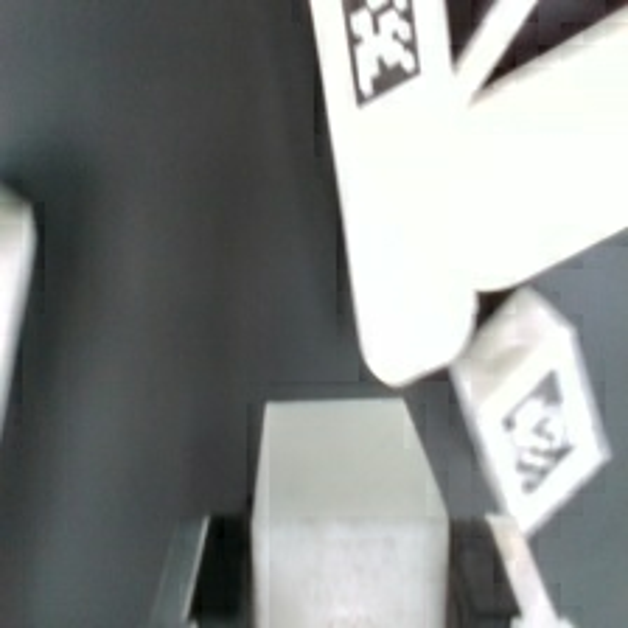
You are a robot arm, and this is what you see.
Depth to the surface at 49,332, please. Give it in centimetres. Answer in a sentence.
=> In camera coordinates, the surface at 49,332 has a depth of 16.2 cm.
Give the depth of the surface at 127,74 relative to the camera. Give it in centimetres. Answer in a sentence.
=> Along the camera's viewing axis, the surface at 127,74 is 14.9 cm out.
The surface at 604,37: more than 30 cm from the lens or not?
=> no
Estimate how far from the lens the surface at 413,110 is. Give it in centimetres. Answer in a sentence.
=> Relative to the camera, the surface at 413,110 sits at a depth of 13.3 cm.
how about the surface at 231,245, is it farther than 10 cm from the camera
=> yes
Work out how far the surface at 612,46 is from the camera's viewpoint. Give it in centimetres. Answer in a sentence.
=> From the viewpoint of this photo, the surface at 612,46 is 12.9 cm away.
